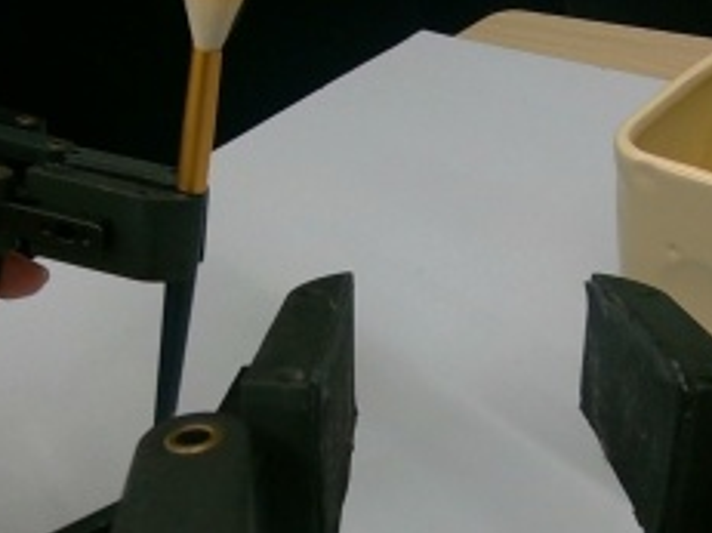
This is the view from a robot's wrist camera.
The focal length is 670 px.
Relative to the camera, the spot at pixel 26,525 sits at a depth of 31 cm.
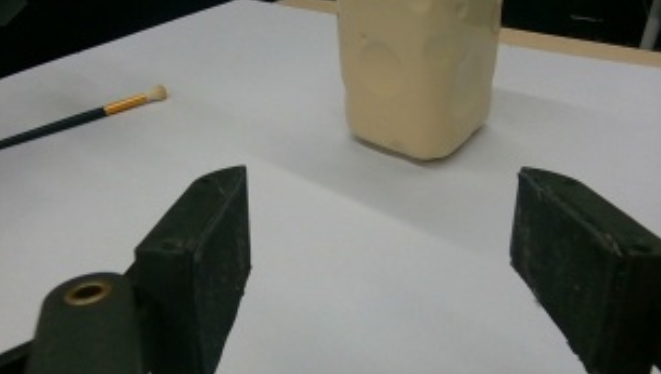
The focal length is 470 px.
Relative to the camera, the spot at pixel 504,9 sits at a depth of 195 cm.
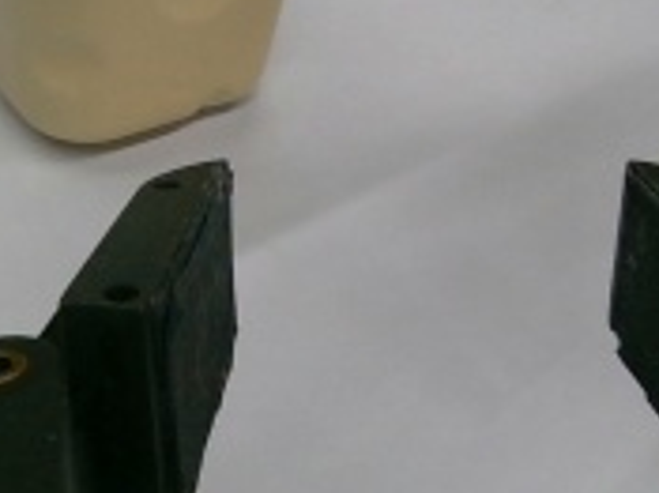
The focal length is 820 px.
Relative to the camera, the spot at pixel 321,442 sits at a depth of 20 cm.
